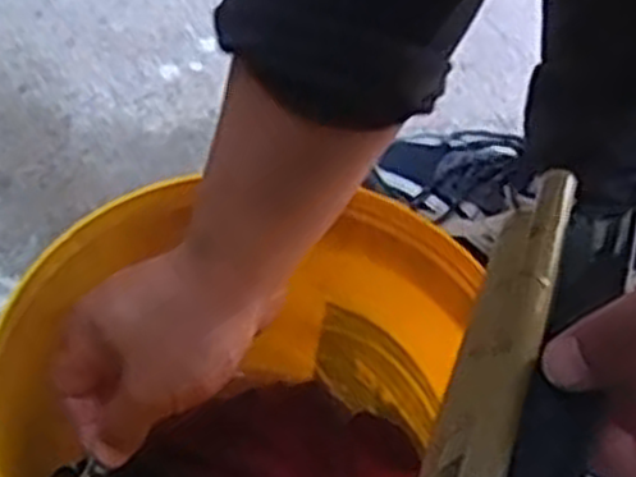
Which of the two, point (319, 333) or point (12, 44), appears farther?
point (12, 44)

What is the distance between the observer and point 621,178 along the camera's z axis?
0.72 metres

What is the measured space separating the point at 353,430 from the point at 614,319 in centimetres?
32.1

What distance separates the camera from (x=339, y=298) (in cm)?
58.5

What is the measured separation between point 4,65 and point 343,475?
52.8 centimetres

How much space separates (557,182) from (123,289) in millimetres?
199

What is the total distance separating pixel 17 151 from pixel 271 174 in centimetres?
48.6

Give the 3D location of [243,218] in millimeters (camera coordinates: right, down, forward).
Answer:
(-32, -9, 427)

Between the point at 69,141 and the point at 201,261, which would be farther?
the point at 69,141

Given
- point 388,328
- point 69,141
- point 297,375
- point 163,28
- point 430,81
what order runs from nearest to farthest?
point 430,81 < point 388,328 < point 297,375 < point 69,141 < point 163,28

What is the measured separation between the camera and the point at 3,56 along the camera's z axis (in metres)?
0.91

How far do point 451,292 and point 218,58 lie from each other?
48.4cm

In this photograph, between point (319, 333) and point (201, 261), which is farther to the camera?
point (319, 333)

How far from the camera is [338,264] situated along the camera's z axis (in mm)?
566

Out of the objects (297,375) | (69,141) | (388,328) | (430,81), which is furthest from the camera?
(69,141)

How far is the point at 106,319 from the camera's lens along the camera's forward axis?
457 millimetres

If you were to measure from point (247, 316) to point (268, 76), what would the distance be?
4.57 inches

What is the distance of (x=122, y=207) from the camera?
497mm

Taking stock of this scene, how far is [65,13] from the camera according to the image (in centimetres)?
95.6

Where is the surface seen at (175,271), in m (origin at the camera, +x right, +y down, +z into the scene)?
(-0.064, 0.015, 0.441)

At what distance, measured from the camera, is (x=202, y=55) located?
3.086 feet

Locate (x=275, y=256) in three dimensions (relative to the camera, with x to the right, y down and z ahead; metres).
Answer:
(-0.019, 0.008, 0.439)

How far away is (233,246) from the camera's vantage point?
43.1 cm
